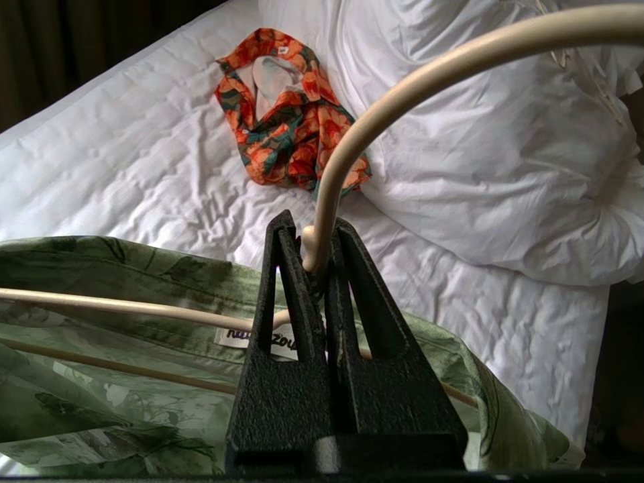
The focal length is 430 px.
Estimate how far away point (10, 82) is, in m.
1.345
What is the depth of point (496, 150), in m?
0.760
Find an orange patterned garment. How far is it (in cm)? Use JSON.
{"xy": [288, 113], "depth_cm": 82.2}
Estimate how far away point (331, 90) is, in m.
0.890
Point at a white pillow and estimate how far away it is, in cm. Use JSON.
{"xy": [492, 154], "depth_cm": 76.3}
